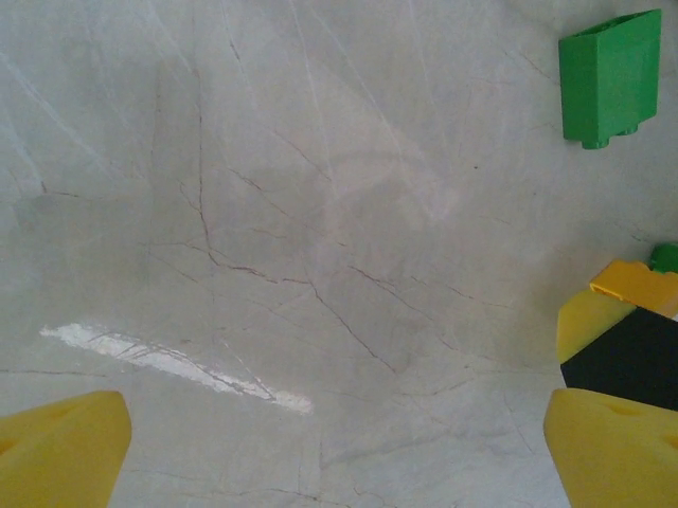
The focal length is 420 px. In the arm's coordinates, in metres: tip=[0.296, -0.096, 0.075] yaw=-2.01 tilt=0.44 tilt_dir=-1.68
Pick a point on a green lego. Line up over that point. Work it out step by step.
Green lego: at (613, 77)
Where the gripper would land: (265, 311)
Error right in the image: about 0.126 m
Error up in the image: about 0.077 m
Image right, in the arm's axes = (cos(yaw), sin(yaw)) = (cos(-2.01), sin(-2.01)) = (-0.425, -0.905)
Image up, in the arm's axes = (-sin(yaw), cos(yaw)) = (0.905, -0.425)
Move = error right * image right + error up * image up = 0.126 * (-0.425, -0.905) + 0.077 * (0.905, -0.425) = (0.016, -0.147) m
New position = tip + move = (0.296, -0.096) + (0.016, -0.147) = (0.312, -0.243) m
Length of the move = sqrt(0.016^2 + (-0.147)^2) = 0.148 m
Lined up before moving (within 0.02 m)? 0.148 >= 0.02, so no
